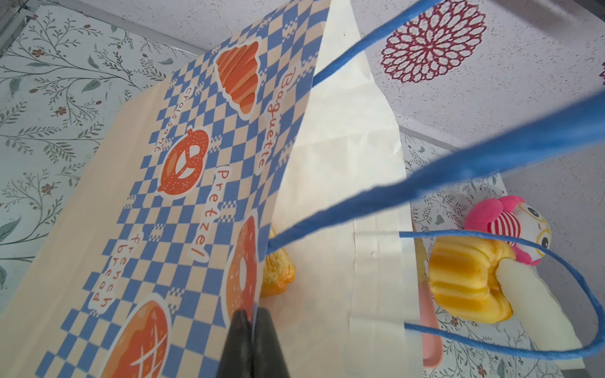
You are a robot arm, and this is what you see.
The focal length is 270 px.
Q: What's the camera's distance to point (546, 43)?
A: Close to 56.5 cm.
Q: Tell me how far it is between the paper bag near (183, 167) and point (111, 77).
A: 34.5 cm
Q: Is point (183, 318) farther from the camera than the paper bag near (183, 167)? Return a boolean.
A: False
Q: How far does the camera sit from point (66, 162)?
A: 31.0 cm.
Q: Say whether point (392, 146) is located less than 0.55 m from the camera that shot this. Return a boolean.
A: True
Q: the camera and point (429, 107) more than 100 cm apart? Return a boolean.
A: False
